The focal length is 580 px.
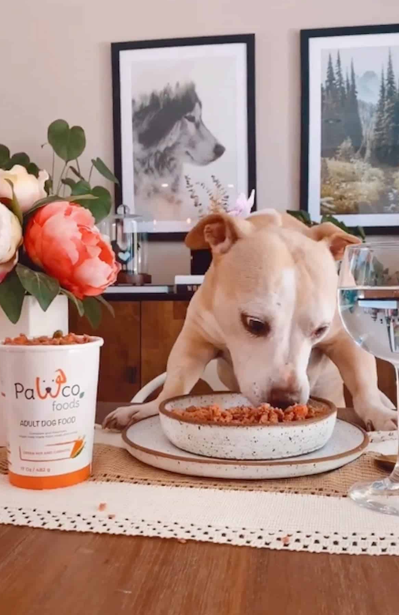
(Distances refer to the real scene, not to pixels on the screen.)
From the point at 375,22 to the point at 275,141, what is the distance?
0.54 m

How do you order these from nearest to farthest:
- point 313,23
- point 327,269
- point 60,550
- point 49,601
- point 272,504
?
point 49,601 → point 60,550 → point 272,504 → point 327,269 → point 313,23

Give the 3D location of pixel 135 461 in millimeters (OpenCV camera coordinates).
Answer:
(-63, 153, 576)

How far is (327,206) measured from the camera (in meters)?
2.09

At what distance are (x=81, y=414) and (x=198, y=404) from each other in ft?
0.57

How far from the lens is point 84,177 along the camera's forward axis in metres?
2.23

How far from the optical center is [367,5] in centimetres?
206

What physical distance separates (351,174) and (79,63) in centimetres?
111

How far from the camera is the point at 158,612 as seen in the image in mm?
287

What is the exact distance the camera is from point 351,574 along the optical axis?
0.33m

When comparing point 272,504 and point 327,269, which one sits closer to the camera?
point 272,504

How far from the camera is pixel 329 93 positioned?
208cm

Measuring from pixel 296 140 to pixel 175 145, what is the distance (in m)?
0.44

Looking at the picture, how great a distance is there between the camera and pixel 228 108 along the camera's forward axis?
213 cm

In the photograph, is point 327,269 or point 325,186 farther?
point 325,186

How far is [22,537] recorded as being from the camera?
39cm

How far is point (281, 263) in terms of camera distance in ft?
2.64

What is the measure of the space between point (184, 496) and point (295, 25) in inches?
80.1

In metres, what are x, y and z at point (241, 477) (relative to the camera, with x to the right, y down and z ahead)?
(0.04, 0.15, 0.51)

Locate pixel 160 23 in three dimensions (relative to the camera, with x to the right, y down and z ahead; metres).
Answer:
(-0.15, -1.06, 2.16)

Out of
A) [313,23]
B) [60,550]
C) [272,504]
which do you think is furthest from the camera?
[313,23]

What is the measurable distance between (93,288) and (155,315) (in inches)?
48.8
